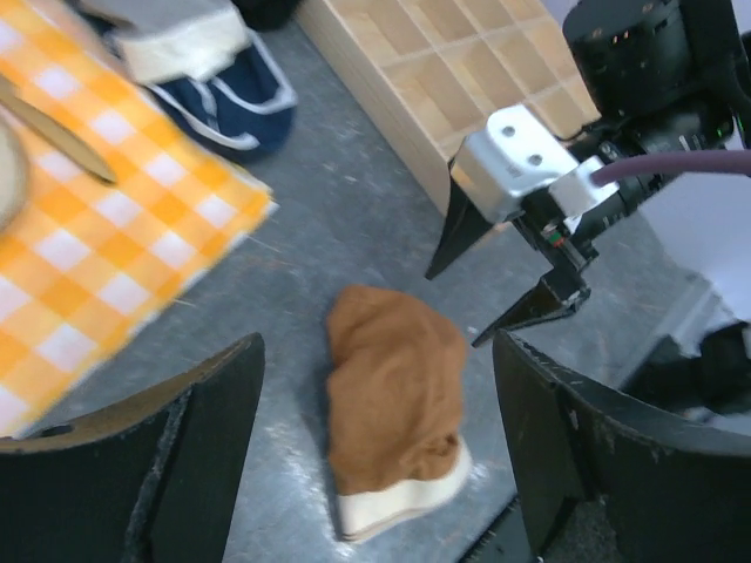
Give the distance from the end effector fingertips to the woven checked cloth seen at x=97, y=257. (Unit: cm)
27.8
Depth estimate for the knife seen at x=51, y=129, please. (Unit: cm)
34.9
After going 5 cm forward, am I still short of the fabric seen at x=397, y=352? Answer yes or no.
yes
If you want to line up with the fabric seen at x=397, y=352, is it a left or a right move?
right
